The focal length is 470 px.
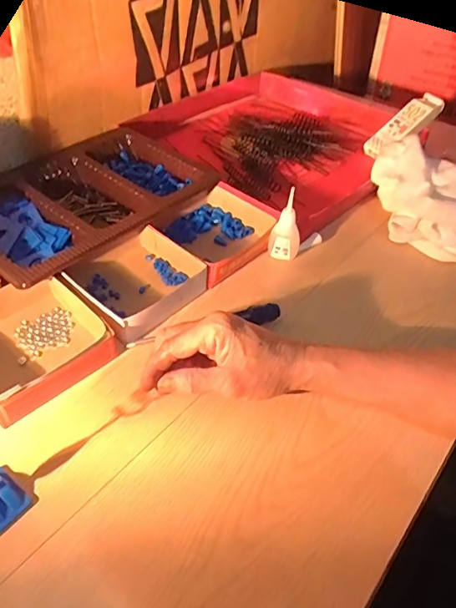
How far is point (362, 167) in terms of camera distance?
2.365ft

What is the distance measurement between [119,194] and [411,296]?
0.39 m

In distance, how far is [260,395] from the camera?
1.295 ft

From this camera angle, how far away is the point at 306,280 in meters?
0.56

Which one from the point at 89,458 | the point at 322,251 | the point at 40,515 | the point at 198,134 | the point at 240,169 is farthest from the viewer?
the point at 198,134

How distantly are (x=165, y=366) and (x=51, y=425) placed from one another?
0.11m

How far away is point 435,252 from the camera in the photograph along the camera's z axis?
1.893ft

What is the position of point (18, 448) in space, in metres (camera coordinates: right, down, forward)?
(-0.173, 0.120, 0.385)

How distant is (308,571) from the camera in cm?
33.1

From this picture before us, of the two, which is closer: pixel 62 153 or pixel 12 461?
pixel 12 461

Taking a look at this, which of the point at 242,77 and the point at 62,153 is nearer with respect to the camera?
the point at 62,153

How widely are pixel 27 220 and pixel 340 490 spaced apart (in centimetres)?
43.2

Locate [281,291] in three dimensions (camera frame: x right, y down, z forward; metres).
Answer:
(0.062, -0.014, 0.536)

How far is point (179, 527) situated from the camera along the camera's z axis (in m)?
0.34

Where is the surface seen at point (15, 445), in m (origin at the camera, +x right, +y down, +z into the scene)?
(-0.176, 0.117, 0.386)

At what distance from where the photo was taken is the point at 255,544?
342 mm

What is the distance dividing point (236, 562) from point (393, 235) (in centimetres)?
42.4

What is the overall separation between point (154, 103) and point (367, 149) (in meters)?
0.33

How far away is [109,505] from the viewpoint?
1.149 feet

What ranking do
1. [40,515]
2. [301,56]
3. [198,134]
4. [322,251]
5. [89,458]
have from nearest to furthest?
[40,515] < [89,458] < [322,251] < [198,134] < [301,56]

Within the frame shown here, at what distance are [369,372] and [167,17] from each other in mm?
558

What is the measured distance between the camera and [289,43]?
0.98 m
